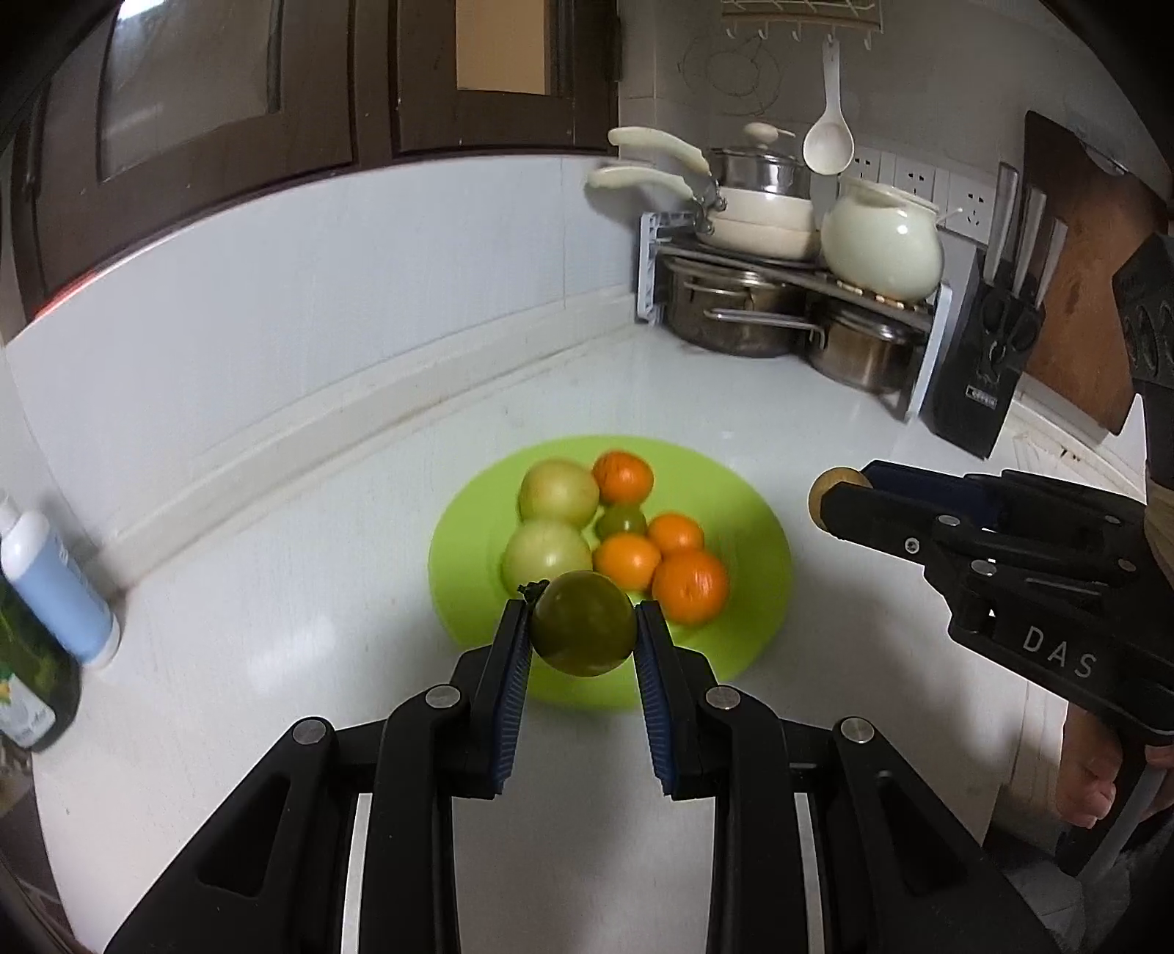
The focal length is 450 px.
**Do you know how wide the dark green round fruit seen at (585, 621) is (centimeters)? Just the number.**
2.6

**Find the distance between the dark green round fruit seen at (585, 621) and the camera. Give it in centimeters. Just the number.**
10.3

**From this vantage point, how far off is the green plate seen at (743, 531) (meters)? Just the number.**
0.276

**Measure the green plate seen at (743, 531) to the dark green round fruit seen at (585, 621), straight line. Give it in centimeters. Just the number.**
20.1

